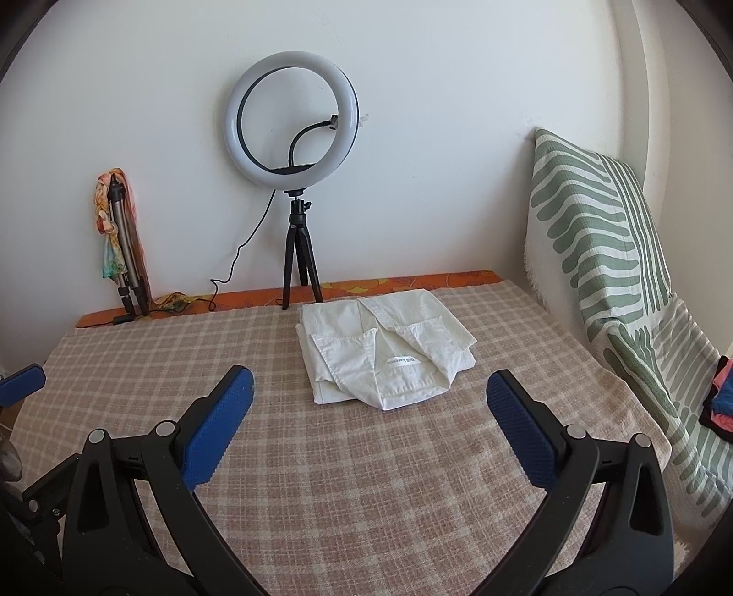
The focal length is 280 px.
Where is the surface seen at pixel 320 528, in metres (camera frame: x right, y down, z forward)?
(-0.046, 0.231, 0.196)

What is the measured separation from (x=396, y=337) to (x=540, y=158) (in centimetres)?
55.7

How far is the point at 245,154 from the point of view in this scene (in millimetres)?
438

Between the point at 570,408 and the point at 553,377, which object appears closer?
the point at 570,408

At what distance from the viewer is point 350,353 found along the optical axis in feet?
1.25

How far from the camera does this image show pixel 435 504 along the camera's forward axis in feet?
0.72

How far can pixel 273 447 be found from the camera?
27.7cm

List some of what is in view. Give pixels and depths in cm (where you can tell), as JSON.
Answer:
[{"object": "white shirt", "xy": [385, 350], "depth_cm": 39.1}, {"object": "ring light", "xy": [293, 118]}, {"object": "checked bed cover", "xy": [367, 481], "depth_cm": 24.8}]

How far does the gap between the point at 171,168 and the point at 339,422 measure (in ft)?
1.81

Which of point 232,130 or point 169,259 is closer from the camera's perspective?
point 232,130

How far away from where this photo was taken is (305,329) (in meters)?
0.41

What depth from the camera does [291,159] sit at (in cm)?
43.8

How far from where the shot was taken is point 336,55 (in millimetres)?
399

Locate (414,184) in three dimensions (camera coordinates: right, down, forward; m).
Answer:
(0.100, -0.222, 0.571)

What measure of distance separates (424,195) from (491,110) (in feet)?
0.89

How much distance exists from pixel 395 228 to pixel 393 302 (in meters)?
0.20

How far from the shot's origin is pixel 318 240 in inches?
23.08

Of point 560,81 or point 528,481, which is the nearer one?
point 528,481
